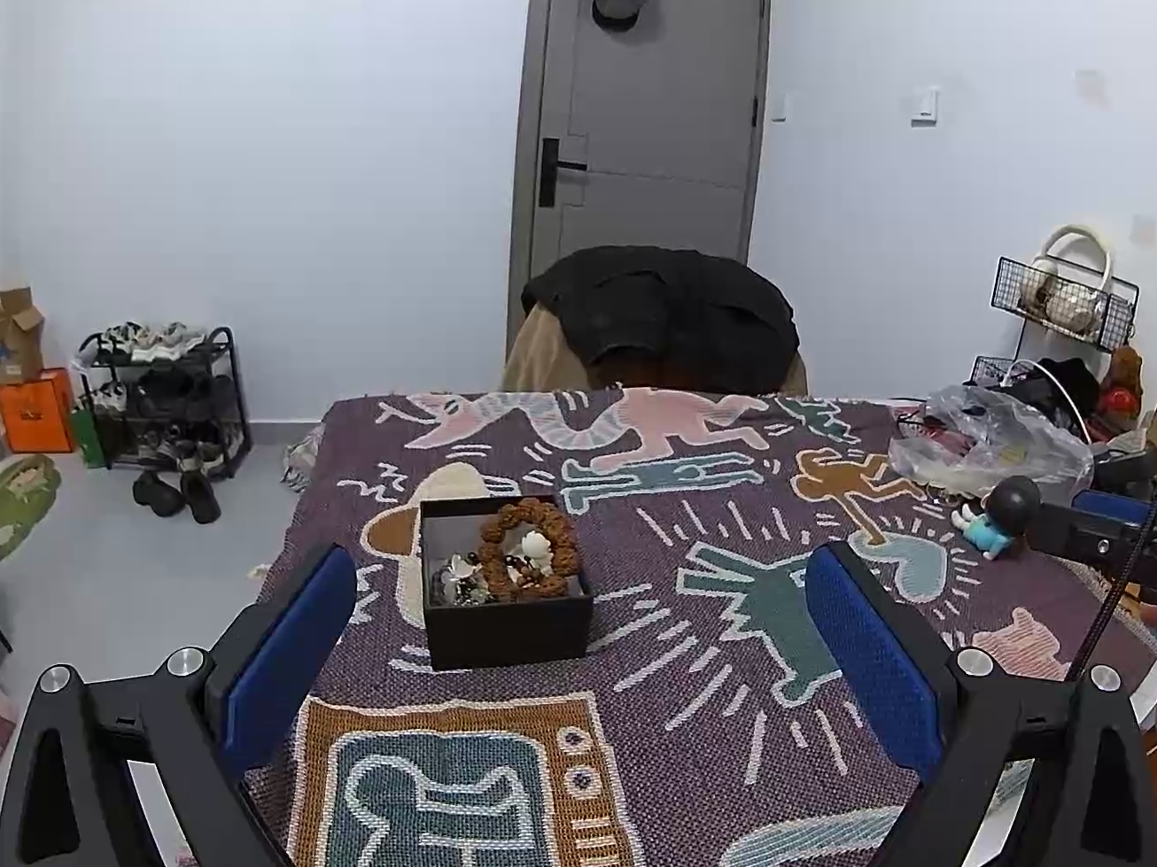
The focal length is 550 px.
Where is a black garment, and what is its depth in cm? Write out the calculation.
Position in the image: (694, 313)
Edge pixels: (526, 286), (798, 341)
Span in pixels = √((798 - 526)² + (341 - 286)²) = 278 px
Physical span ≈ 49.5 cm
Depth = focal length · physical span / span in pixels = 550 · 49.5 / 278 = 97.9 cm
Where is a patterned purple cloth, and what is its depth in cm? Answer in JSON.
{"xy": [698, 769], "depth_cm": 25.6}
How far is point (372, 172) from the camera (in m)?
1.610
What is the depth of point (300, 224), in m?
1.617
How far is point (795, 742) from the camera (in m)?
0.269
